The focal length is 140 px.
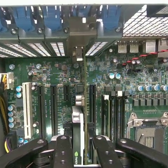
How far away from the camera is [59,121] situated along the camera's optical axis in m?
0.220

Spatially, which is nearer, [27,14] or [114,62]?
[27,14]

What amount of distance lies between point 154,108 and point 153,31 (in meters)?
0.126

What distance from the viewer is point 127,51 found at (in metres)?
0.213

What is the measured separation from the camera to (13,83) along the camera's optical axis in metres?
0.204

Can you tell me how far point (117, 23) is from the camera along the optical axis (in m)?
0.102

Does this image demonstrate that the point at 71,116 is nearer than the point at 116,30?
No

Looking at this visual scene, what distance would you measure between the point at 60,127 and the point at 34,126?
0.042 metres

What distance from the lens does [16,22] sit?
0.299 feet

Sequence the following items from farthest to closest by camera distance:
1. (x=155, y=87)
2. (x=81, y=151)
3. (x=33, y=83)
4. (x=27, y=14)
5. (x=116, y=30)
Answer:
(x=155, y=87)
(x=33, y=83)
(x=81, y=151)
(x=116, y=30)
(x=27, y=14)

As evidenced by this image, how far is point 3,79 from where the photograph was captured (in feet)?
0.588

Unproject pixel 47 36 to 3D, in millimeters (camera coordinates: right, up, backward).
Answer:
(-29, 37, -107)

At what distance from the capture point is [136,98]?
0.231 metres

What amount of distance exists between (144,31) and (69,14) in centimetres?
10.4

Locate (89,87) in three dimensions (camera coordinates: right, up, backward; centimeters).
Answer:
(0.8, -0.5, -21.9)

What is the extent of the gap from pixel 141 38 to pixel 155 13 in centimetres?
11.1

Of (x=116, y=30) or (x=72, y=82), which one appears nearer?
(x=116, y=30)

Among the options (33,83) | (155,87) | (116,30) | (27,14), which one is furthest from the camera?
(155,87)

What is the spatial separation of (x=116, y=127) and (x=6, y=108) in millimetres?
178

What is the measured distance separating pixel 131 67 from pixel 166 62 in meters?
0.060

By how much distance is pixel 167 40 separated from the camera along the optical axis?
20.1 cm

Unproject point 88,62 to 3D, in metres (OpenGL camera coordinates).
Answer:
(0.007, 0.034, -0.220)

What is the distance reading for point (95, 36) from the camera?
111 mm
